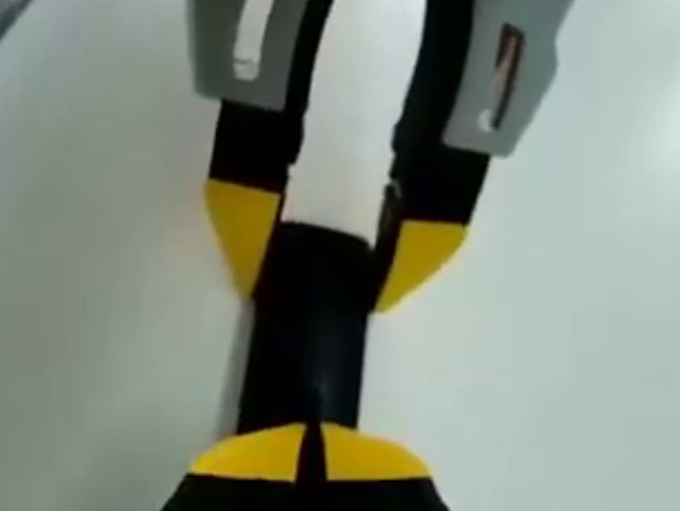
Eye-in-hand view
Q1. I want the one farther from the camera, pixel (632, 374) or pixel (218, 327). Tell me briefly.
A1. Measured from the camera, the farther of pixel (632, 374) and pixel (218, 327) is pixel (632, 374).

Q2. I want the one farther from the camera, pixel (370, 403) or pixel (536, 281). Tell me briefly.
A2. Measured from the camera, the farther of pixel (370, 403) and pixel (536, 281) is pixel (536, 281).

Q3. I want the one farther from the camera, pixel (1, 429) or pixel (647, 372). Tell me briefly.
A3. Measured from the camera, the farther of pixel (1, 429) and pixel (647, 372) is pixel (647, 372).

Q4. Determine whether pixel (627, 447) is located at a distance greater than 0.28 m from the camera.
A4. No

Q5. How far from pixel (370, 403) is pixel (218, 327), in m? Tell me briefly.
A5. The distance from pixel (218, 327) to pixel (370, 403) is 0.058 m.

Q6. Quick check: how far is pixel (1, 429) from pixel (536, 281), in m? Tell me briefly.
A6. The estimated distance from pixel (536, 281) to pixel (1, 429) is 0.218 m.

